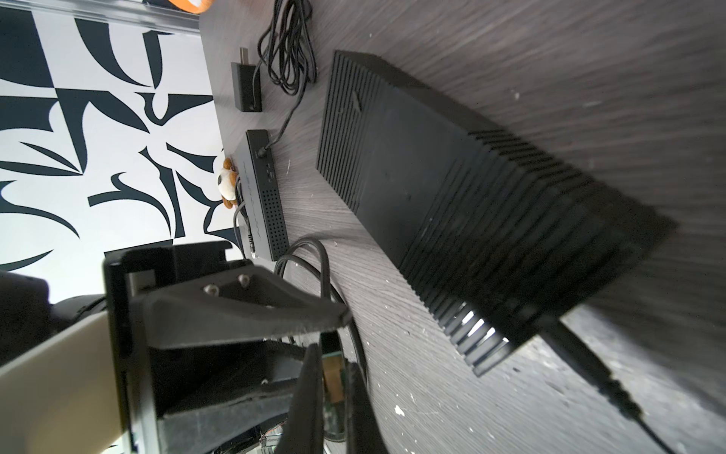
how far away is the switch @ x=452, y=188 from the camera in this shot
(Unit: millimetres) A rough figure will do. around 89 millimeters
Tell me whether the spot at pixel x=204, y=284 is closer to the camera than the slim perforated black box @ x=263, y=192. yes
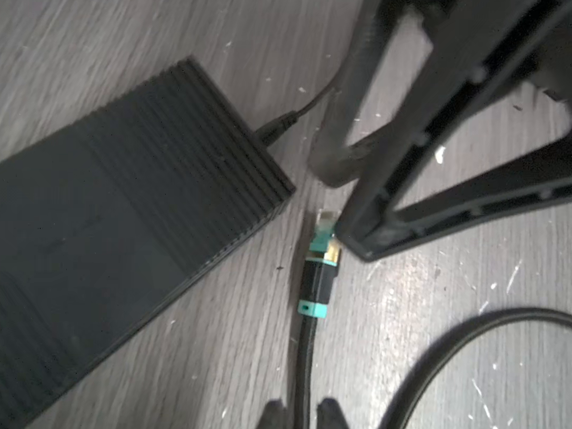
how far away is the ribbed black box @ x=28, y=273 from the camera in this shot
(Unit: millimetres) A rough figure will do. around 111 millimeters
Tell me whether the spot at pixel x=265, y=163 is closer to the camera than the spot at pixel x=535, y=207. no
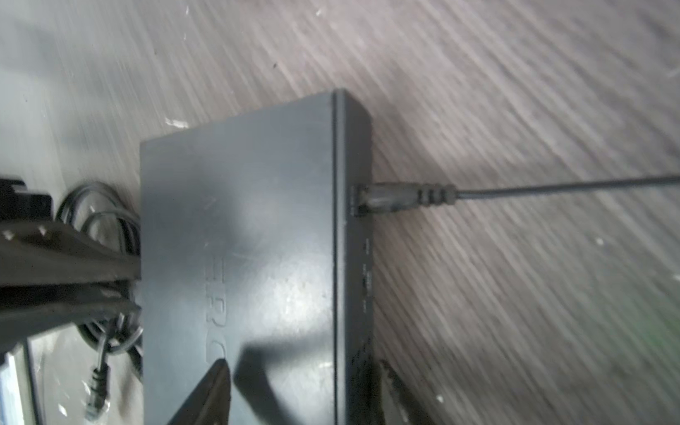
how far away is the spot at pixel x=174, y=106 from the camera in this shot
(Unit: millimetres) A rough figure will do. around 148 millimeters
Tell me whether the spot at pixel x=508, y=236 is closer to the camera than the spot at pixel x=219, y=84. yes
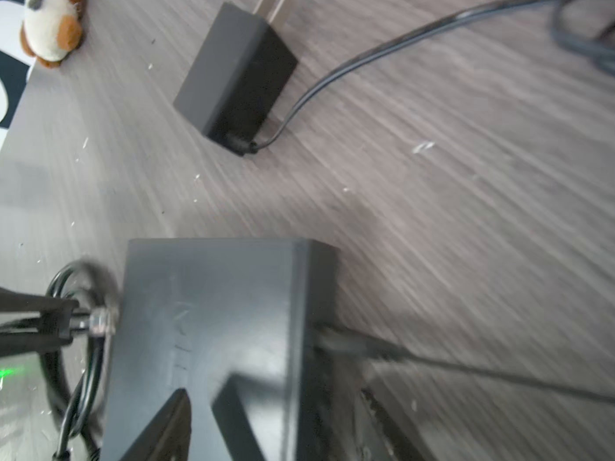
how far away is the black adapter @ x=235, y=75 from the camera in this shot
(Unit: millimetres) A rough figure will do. around 118 millimeters
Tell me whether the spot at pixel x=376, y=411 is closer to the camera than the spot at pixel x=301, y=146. yes
